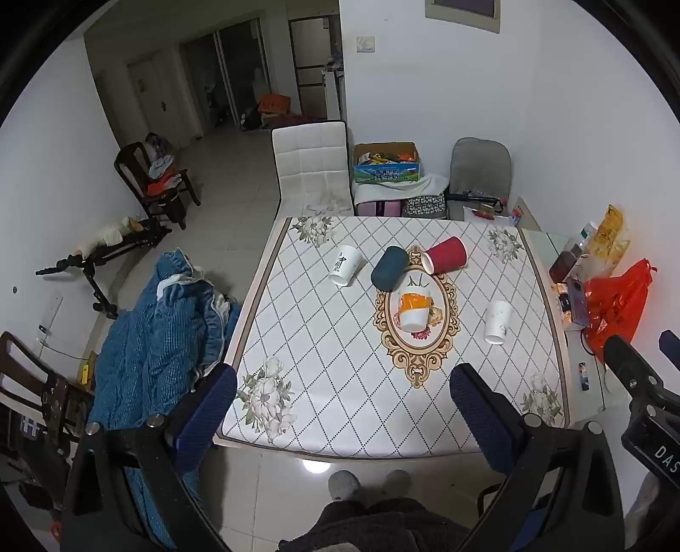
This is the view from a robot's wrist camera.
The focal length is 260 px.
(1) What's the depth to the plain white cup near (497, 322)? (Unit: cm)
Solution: It's 52 centimeters away.
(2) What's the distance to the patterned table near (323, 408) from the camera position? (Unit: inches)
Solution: Close to 20 inches.
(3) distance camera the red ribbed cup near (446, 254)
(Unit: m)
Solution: It's about 0.64 meters away.
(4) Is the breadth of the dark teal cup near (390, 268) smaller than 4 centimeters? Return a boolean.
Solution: False
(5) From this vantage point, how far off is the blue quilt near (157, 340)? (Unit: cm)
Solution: I'd say 84 centimeters.
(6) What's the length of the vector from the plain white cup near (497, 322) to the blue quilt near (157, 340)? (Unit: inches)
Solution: 45 inches or so.
